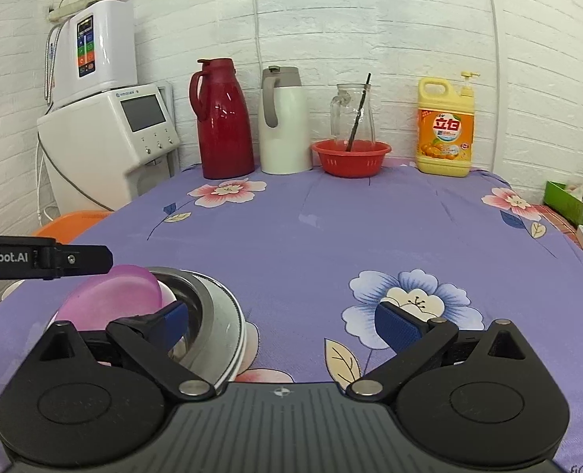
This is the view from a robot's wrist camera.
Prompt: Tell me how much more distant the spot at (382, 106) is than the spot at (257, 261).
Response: 34.4cm.

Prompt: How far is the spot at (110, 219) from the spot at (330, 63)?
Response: 64.6cm.

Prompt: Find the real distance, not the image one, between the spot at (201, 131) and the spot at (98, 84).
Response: 34.2cm.

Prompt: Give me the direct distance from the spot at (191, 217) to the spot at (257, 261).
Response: 18.8cm.

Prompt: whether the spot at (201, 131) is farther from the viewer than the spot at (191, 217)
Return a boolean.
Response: True

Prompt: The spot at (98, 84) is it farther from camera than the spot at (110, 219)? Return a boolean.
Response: True

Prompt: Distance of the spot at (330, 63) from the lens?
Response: 67.2cm.

